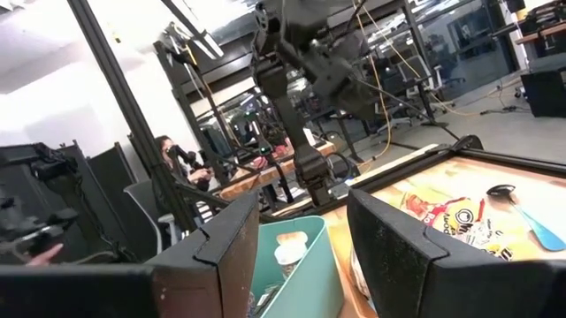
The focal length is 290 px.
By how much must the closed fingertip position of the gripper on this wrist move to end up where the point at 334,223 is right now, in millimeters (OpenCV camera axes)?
(113, 136, 572)

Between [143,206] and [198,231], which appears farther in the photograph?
[143,206]

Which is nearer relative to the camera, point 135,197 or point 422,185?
point 422,185

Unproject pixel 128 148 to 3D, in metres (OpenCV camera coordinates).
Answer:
(-1.922, -0.121, 3.587)

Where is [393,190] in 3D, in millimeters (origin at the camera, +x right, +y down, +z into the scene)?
(281, 80, 725)

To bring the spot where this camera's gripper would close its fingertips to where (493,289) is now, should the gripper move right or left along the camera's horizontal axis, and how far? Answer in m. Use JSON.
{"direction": "right", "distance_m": 0.022}

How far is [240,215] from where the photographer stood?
0.269 ft

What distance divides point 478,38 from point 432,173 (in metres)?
4.76

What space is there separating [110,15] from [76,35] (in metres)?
0.56

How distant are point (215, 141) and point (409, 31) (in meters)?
3.19

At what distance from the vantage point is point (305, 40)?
432 millimetres

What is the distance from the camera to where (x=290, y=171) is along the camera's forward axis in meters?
1.75

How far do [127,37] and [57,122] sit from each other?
1.34 m

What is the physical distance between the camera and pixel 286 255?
15.86 inches

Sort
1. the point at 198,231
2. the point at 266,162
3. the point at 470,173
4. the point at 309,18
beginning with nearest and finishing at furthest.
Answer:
the point at 198,231 → the point at 309,18 → the point at 470,173 → the point at 266,162

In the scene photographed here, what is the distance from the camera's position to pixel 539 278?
37mm

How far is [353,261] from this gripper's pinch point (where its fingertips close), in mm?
306

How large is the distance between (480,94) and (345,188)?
462.0cm

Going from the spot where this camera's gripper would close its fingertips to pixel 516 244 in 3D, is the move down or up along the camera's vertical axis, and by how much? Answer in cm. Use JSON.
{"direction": "down", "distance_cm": 6.3}

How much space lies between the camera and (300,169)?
744 mm

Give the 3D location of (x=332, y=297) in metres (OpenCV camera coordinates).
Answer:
(0.065, 0.180, 0.371)

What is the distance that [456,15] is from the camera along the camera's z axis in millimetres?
4244

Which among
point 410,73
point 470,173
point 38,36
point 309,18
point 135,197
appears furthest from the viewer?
point 410,73

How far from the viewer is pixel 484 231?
0.973 feet

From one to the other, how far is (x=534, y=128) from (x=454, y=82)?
177.2 centimetres

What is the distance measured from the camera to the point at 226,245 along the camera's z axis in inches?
2.57

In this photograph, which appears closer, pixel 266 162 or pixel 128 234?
pixel 266 162
